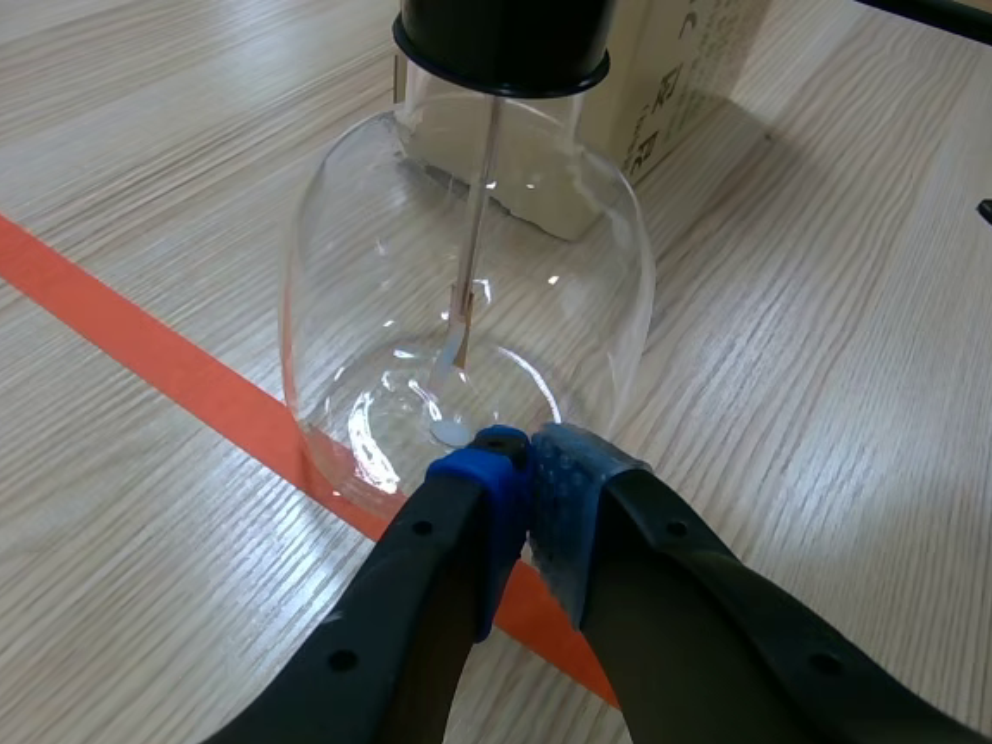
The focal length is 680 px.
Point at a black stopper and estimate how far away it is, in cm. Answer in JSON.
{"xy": [496, 47], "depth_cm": 10.9}
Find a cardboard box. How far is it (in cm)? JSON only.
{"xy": [675, 50], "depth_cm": 24.6}
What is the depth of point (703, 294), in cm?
26.5
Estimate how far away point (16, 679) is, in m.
0.156
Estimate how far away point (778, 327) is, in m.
0.259
